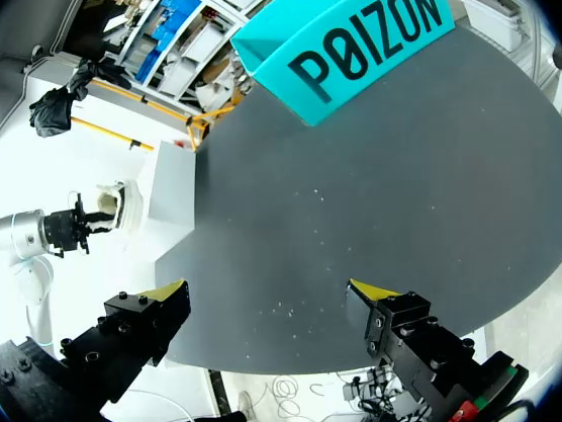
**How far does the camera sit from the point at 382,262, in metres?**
I'd estimate 0.238 m.

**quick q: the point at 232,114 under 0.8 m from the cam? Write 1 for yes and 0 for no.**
1

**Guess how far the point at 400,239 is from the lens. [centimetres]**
Looks like 23.0 cm.

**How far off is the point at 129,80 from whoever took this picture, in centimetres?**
Depth: 158.3 cm.

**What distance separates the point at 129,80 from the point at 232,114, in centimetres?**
Best guess: 214.8 cm.

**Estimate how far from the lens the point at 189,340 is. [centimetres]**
It's roughly 47.0 cm from the lens.

